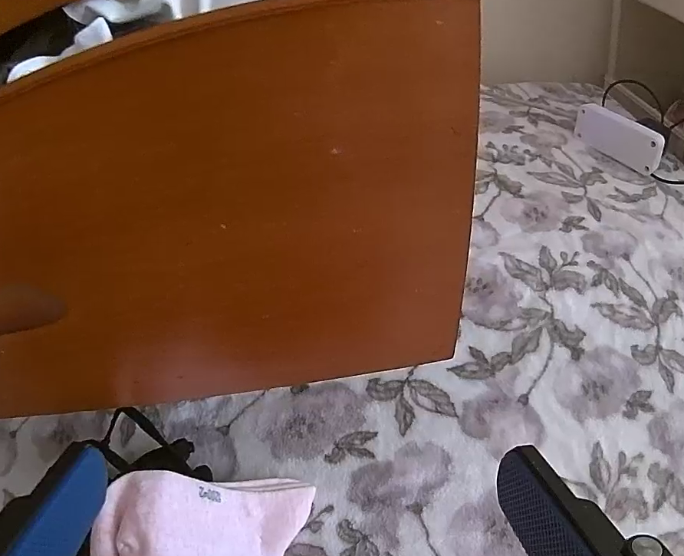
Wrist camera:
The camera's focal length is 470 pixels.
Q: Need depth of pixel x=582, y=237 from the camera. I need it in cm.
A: 40.7 centimetres from the camera.
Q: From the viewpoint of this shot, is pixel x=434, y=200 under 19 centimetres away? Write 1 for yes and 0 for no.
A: 1
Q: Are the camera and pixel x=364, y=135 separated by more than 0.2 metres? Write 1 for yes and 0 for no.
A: 0
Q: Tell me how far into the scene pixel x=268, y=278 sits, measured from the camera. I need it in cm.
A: Roughly 15.0 centimetres.
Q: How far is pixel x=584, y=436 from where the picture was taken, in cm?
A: I'd estimate 27.8 centimetres.
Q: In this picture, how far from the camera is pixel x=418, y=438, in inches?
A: 11.6 inches.
